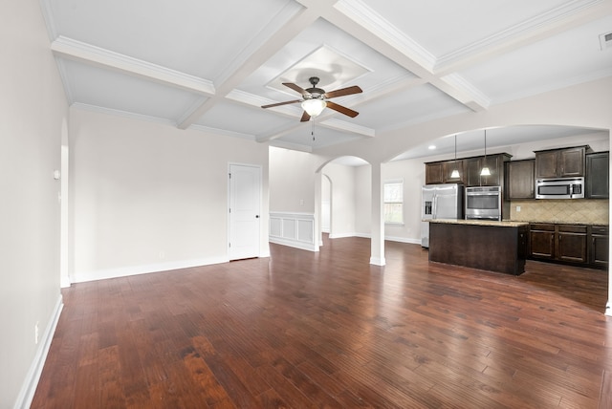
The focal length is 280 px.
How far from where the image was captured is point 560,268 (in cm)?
549

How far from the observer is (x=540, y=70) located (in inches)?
125

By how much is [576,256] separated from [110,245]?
864 centimetres

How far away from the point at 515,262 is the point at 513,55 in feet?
11.5

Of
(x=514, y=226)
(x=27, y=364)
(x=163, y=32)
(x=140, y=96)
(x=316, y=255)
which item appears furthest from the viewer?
(x=316, y=255)

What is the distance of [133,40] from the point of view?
2646 mm

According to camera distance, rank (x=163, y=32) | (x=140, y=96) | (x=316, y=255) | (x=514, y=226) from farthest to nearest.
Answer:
(x=316, y=255) → (x=514, y=226) → (x=140, y=96) → (x=163, y=32)

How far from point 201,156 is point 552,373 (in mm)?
5725

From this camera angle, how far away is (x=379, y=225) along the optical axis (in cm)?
566

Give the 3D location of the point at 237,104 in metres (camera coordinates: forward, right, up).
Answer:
(4.04, -0.99, 1.44)

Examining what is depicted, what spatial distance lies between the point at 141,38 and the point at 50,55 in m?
0.86

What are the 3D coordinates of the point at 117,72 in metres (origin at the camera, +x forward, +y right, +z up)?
(3.10, -2.09, 1.47)

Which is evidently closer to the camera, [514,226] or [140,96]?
[140,96]

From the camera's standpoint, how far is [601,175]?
5.38 m

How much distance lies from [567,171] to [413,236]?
13.4ft

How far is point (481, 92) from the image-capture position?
148 inches

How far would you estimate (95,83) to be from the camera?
3584mm

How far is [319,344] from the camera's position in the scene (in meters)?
2.48

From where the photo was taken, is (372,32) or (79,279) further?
(79,279)

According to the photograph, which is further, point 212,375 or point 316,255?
point 316,255

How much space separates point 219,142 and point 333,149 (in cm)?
261

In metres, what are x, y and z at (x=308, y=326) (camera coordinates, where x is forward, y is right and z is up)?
(2.85, 0.02, -1.24)

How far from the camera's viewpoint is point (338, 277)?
473 cm
